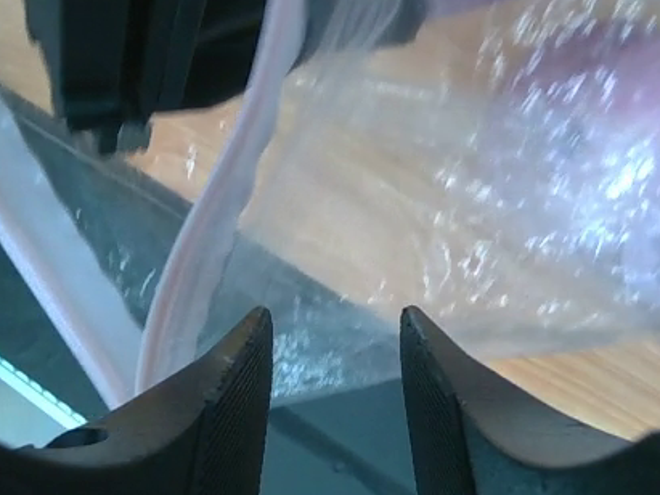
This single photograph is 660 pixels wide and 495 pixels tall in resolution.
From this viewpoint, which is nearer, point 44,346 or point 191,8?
point 191,8

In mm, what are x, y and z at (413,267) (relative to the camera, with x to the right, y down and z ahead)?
(38, 9, 281)

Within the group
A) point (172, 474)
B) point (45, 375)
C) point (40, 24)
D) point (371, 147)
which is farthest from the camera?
point (45, 375)

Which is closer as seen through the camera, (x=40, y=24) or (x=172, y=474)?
(x=172, y=474)

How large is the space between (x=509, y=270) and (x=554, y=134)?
0.199 feet

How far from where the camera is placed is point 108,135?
4.60 inches

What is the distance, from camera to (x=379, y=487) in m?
0.287

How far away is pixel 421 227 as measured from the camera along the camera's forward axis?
0.915ft

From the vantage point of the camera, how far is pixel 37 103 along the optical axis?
34.0 cm

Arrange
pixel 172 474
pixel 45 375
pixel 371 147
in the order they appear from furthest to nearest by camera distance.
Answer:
pixel 45 375
pixel 371 147
pixel 172 474

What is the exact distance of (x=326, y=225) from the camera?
0.291 metres

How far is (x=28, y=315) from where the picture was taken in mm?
342

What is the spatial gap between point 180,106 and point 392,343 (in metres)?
0.178

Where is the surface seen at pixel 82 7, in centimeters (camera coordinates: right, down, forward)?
(-3.8, -3.7, 9.6)

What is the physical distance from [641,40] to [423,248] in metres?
0.123

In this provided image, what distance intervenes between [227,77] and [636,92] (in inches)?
7.18

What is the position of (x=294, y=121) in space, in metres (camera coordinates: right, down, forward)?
(-0.016, -0.059, 0.294)

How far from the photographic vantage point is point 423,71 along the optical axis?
0.276m

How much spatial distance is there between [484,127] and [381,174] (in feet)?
0.163

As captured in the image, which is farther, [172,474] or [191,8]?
[191,8]

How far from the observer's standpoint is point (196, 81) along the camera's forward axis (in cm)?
13.8

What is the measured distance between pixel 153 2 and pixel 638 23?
0.704 ft

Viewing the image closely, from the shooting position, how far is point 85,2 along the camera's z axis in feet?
0.313
